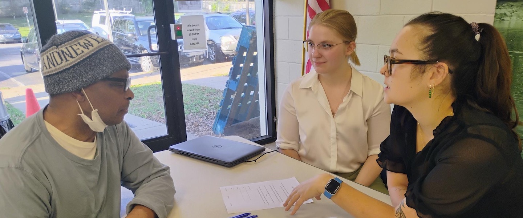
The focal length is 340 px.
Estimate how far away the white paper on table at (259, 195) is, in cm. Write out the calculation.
Edges: (221, 194), (299, 184)
Real span: about 27.1 cm
Span in pixels = sqrt((299 - 221)^2 + (194 - 184)^2) = 79 px
Distance = focal length * real span / span in pixels = 340 * 27.1 / 79 = 116.6 cm
